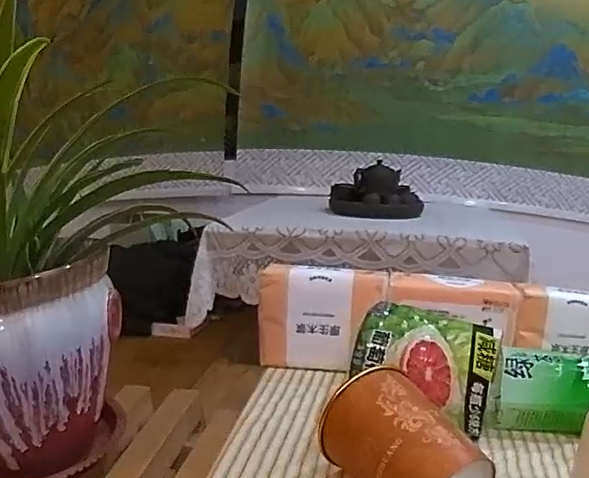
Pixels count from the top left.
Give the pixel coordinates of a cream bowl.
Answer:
I can't find the cream bowl in this picture.
Let me know whether the potted plant seen at 16,363 is farther from the camera than 2 feet. Yes or no?
Answer:
No
Is the surface at 203,325 nearer to the point the photo was taken from than the grapefruit-label bottle? Yes or no?
Answer:
No
In the actual world, the surface at 18,334 is how far from the surface at 436,60, in feet?
Answer:
Roughly 5.6 feet
